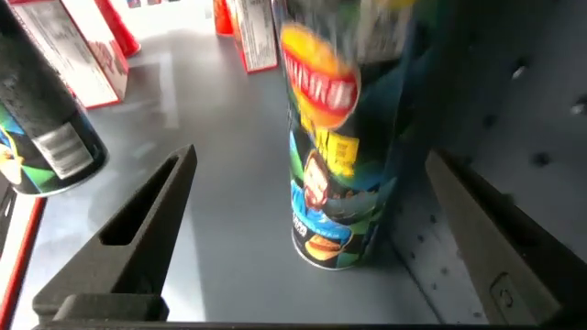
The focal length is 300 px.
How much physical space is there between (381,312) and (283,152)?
0.186 metres

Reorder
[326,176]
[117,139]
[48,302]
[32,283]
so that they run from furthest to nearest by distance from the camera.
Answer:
[117,139], [32,283], [326,176], [48,302]

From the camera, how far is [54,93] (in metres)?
0.214

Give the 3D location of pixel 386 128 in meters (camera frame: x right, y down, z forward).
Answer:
(0.041, -0.015, 0.129)

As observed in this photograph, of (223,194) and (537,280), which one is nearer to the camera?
(537,280)

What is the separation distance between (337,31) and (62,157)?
0.752 ft

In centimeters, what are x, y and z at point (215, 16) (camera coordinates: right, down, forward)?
(-12.8, -25.0, 50.6)

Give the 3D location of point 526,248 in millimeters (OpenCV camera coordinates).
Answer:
(59, 21, 74)

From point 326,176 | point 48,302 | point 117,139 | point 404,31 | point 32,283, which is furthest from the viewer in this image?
point 117,139

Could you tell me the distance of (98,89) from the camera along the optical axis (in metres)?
0.383

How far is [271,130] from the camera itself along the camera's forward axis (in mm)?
366

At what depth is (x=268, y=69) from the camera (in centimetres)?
43.2

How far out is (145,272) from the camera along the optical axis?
79 mm

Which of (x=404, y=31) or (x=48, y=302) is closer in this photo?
(x=48, y=302)

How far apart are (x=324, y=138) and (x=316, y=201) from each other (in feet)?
0.165

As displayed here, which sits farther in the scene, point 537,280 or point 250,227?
point 250,227

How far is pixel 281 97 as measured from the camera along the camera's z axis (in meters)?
0.403

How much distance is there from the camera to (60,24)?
0.324 meters

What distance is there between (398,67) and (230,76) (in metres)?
0.368

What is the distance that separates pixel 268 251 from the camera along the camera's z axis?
266 mm

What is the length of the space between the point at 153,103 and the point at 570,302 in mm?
438

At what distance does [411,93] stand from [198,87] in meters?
0.364

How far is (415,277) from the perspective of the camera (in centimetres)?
23.5
